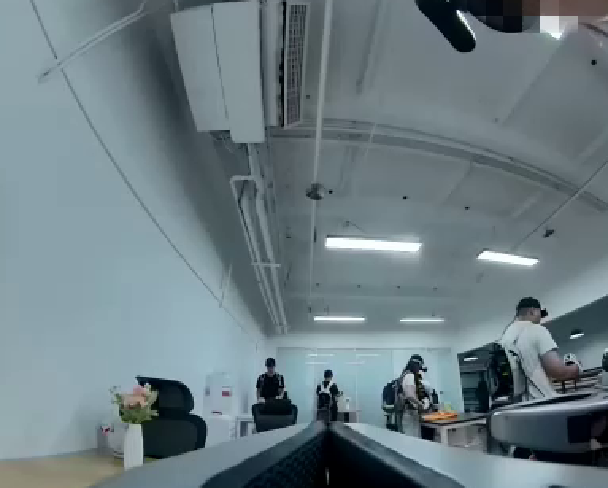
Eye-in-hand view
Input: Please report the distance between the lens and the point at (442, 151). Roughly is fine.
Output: 238 cm.
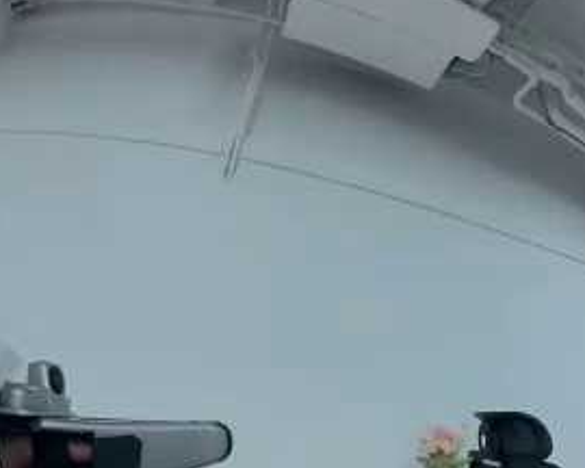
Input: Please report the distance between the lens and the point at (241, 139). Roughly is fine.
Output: 160 cm.
